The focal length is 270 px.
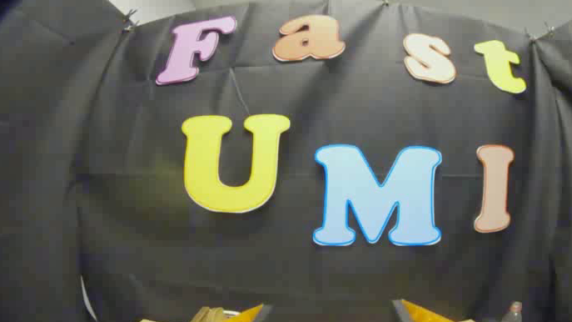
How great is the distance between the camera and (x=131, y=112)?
2.910 ft

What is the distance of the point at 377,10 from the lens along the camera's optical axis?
0.881 metres

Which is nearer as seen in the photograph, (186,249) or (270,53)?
(186,249)

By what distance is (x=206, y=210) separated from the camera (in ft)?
2.576

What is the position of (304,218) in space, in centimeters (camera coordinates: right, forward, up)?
(5.1, 74.8, -18.9)

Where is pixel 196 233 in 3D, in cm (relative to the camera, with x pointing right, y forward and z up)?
(-28.7, 77.7, -24.6)

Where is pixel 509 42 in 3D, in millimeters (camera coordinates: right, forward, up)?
(959, 776, 667)

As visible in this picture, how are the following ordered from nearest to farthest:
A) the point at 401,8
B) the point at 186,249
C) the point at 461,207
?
1. the point at 461,207
2. the point at 186,249
3. the point at 401,8

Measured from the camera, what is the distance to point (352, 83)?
0.816m

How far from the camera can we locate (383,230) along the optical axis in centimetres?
71.3

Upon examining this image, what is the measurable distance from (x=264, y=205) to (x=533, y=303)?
3.081ft

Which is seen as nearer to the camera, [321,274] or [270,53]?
[321,274]

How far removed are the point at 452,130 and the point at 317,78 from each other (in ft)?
1.578

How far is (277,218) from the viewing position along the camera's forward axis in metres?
0.758

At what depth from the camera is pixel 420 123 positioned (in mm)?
759

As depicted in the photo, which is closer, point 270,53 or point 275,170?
point 275,170

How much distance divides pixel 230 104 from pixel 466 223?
879mm

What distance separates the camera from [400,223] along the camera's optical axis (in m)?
0.702

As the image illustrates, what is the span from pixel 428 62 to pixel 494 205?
24.12 inches

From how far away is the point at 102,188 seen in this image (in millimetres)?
819

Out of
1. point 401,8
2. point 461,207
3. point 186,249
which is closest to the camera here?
point 461,207

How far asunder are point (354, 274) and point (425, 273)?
230mm

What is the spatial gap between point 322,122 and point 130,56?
3.044 feet
